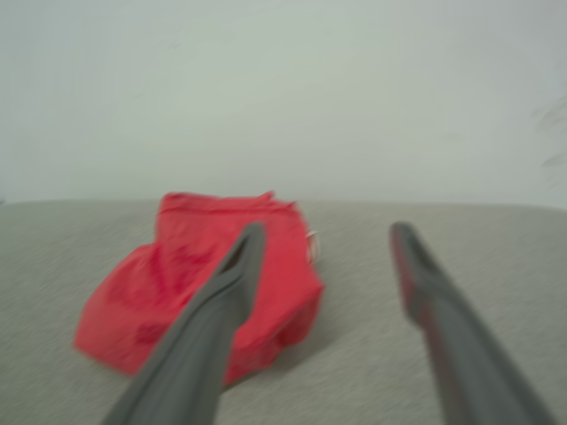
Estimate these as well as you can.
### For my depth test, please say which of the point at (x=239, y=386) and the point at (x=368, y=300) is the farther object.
The point at (x=368, y=300).

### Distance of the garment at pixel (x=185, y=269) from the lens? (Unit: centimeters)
About 25.6 centimeters.

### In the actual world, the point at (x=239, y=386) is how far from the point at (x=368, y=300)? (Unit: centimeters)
About 13.0 centimeters.

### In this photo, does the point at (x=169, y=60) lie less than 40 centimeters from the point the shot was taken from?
No.

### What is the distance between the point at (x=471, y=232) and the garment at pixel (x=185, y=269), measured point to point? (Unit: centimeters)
About 33.9 centimeters.

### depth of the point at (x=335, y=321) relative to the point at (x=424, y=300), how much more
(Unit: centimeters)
About 18.9 centimeters.

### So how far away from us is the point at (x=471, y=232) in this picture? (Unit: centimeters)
About 37.2 centimeters.

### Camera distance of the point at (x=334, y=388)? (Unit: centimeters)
About 21.5 centimeters.

